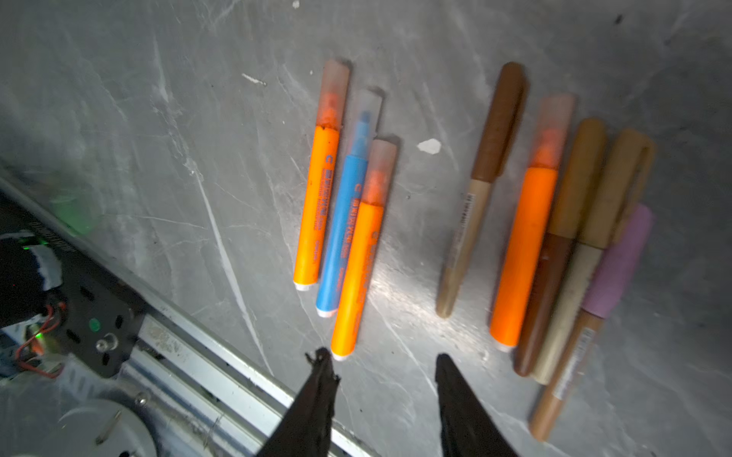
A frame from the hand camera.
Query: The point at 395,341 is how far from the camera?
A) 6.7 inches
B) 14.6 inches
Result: A
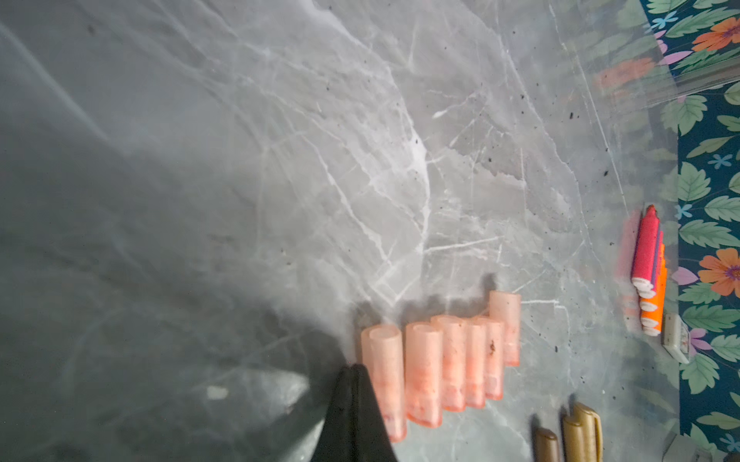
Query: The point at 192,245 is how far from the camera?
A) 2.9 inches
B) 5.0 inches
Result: A
